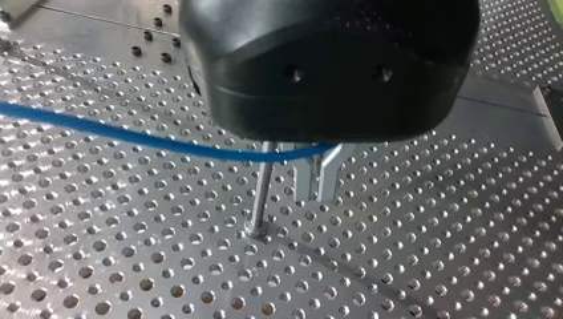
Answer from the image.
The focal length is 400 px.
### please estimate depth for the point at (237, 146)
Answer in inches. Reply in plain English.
The depth of the point at (237, 146) is 13.8in.

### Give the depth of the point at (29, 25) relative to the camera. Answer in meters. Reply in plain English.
The distance from the camera to the point at (29, 25) is 0.419m.

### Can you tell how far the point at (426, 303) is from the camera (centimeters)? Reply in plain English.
The point at (426, 303) appears at a camera distance of 28.3cm.

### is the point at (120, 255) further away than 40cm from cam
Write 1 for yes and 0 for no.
0

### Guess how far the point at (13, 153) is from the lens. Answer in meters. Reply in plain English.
The point at (13, 153) lies at roughly 0.313m from the camera.

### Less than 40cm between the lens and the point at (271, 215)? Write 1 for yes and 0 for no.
1

